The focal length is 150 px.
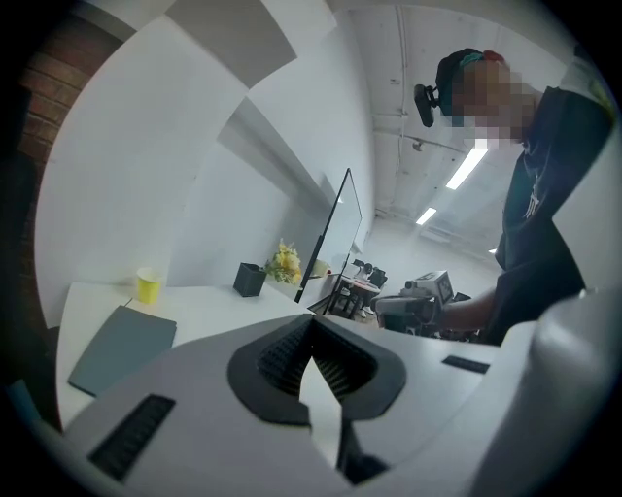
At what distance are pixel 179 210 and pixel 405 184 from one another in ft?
13.716

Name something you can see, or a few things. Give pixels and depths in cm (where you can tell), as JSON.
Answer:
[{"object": "notebook", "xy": [121, 348]}, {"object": "holder", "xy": [250, 281], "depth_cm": 55.2}]

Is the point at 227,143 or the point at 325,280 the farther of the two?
the point at 325,280

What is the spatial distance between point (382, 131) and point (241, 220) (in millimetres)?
2418

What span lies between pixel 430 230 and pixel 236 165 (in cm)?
572.8

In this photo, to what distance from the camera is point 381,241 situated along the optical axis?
4.759 m

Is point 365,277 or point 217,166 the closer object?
point 217,166

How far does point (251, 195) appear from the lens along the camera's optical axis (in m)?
0.751

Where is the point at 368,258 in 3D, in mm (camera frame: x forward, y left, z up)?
(4799, -2015, -442)

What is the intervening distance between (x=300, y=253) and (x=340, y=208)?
2.011 ft

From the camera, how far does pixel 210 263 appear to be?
666mm

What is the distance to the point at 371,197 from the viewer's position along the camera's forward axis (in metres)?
3.419

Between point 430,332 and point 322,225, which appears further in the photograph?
point 322,225

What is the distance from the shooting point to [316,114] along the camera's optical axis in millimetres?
723

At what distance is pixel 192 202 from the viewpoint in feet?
1.638

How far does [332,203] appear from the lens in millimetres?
1358

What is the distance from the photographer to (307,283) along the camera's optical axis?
1.975 m

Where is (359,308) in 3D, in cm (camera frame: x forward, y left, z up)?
(306.7, -111.0, -141.1)
